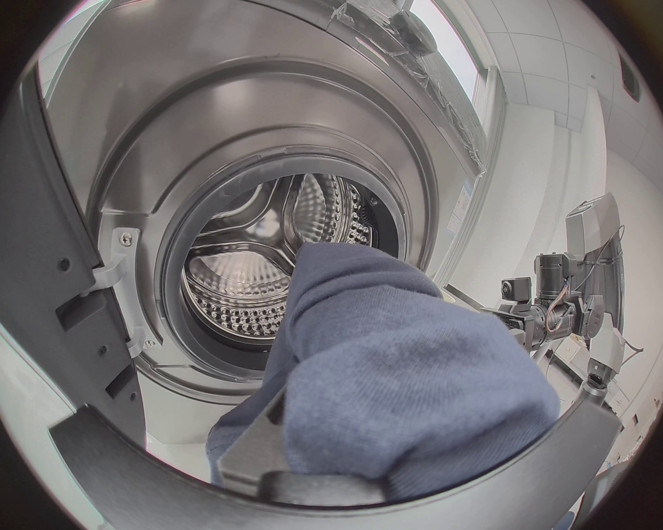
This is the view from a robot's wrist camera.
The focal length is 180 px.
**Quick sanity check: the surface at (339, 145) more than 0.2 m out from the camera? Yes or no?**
no

